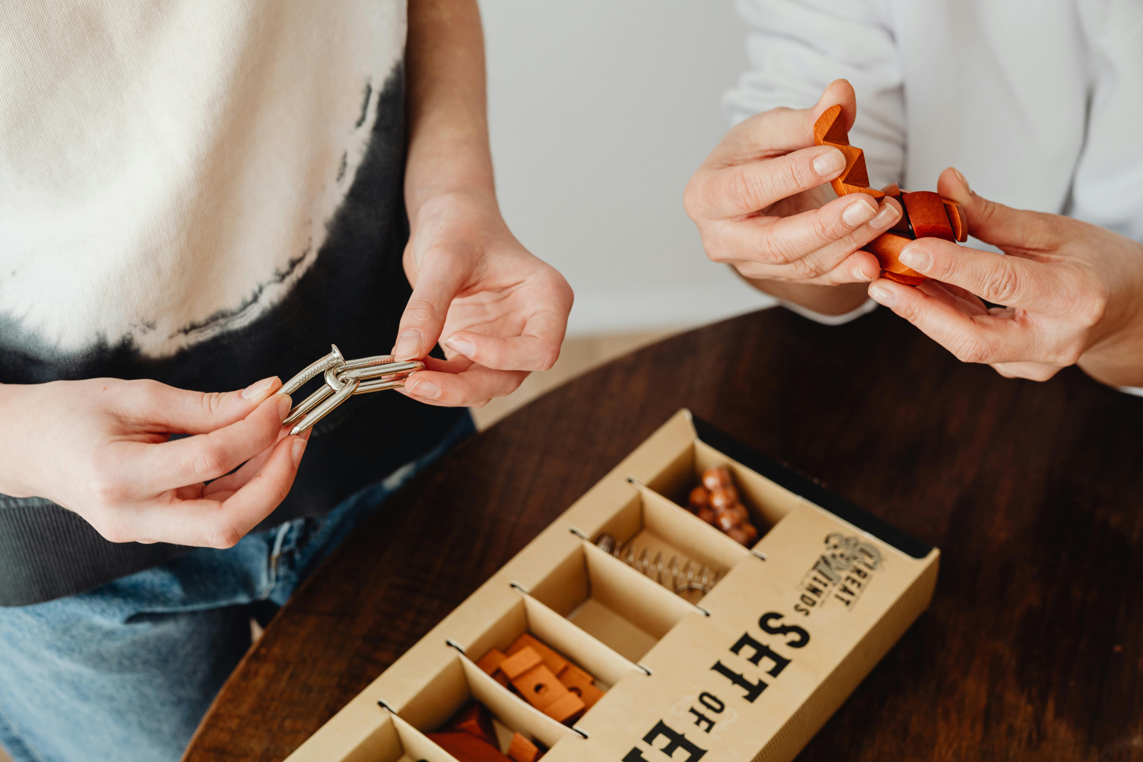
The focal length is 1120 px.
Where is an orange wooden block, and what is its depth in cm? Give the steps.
Pixel: (852, 154)
Endpoints: (823, 111), (874, 198)
Size in pixels = sqrt((874 - 823)^2 + (198 - 111)^2) = 101 px
True size ≈ 4.0 cm
Depth = focal length * true size / size in pixels = 1120 * 4.0 / 101 = 44.4 cm
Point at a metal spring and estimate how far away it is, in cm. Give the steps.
Pixel: (663, 569)
Endpoints: (595, 543), (713, 586)
Size in pixels = sqrt((713 - 595)^2 + (586 - 543)^2) = 126 px
True size ≈ 5.6 cm
Depth = focal length * true size / size in pixels = 1120 * 5.6 / 126 = 49.8 cm
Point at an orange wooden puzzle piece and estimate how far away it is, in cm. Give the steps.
Pixel: (912, 205)
Endpoints: (818, 118), (924, 280)
Size in pixels = sqrt((924 - 818)^2 + (280 - 118)^2) = 194 px
True size ≈ 7.8 cm
Depth = focal length * true size / size in pixels = 1120 * 7.8 / 194 = 45.0 cm
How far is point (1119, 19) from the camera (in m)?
0.509
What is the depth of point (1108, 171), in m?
0.553
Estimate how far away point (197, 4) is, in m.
0.425
